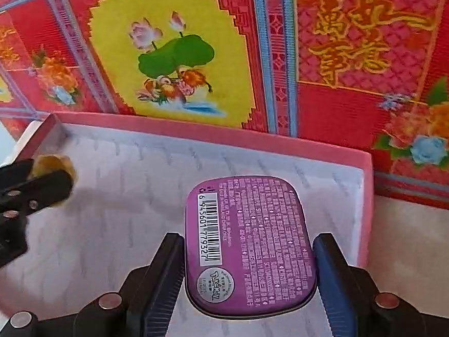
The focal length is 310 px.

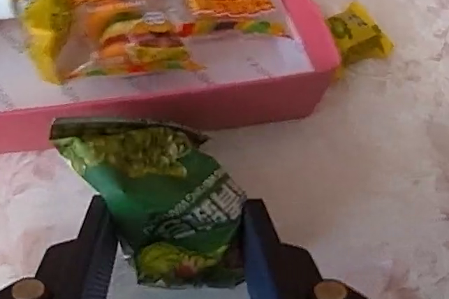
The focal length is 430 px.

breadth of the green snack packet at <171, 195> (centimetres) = 3.2
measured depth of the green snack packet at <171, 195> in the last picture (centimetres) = 10.8
